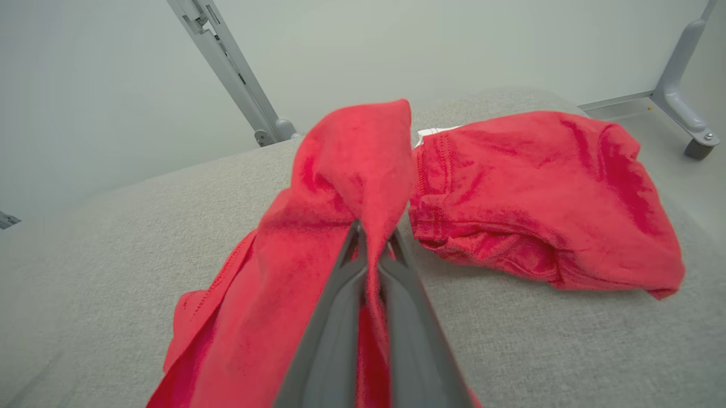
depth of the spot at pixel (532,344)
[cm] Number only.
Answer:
16.9
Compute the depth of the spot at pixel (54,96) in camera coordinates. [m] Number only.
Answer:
0.604
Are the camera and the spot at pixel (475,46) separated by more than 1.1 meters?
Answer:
nope
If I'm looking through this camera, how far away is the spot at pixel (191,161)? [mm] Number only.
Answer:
762
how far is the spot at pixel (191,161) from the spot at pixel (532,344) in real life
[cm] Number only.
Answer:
84.9
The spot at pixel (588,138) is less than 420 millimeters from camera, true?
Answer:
yep
